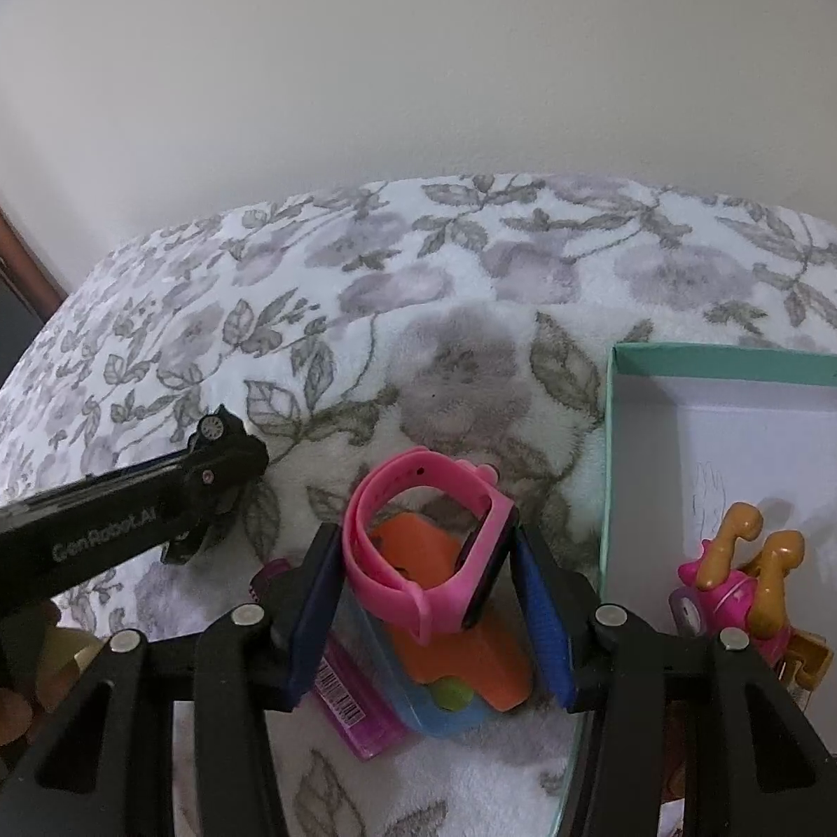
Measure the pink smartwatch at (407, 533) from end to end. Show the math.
Physical size ≈ 4.5 cm
Endpoints: (347, 506), (497, 574)
Size in pixels = √((497 - 347)² + (574 - 506)²) = 165 px
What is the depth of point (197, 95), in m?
0.321
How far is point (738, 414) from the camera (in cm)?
13.4
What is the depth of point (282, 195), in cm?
40.0
